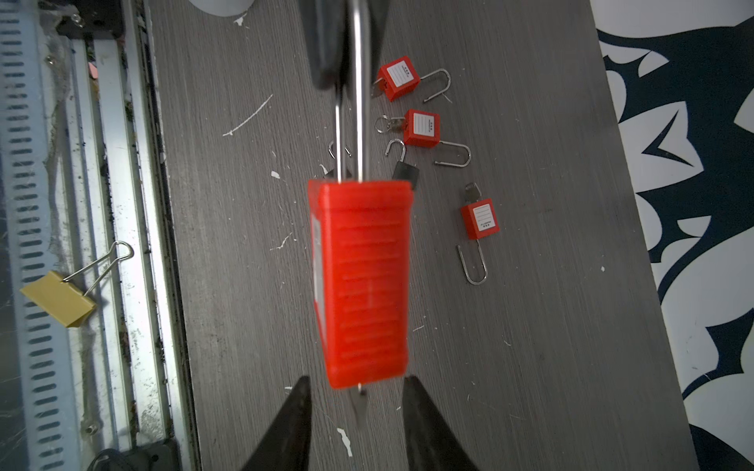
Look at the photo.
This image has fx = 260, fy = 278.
Drag the yellow binder clip seen at column 51, row 291 horizontally toward the nearest side edge of the frame. Which of its sides is at the back, right or left? Answer in JSON. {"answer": "right"}
For a person facing the camera, which one is on their right, the black padlock seen at column 407, row 172 or the yellow binder clip seen at column 51, row 291? Answer in JSON. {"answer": "the yellow binder clip"}
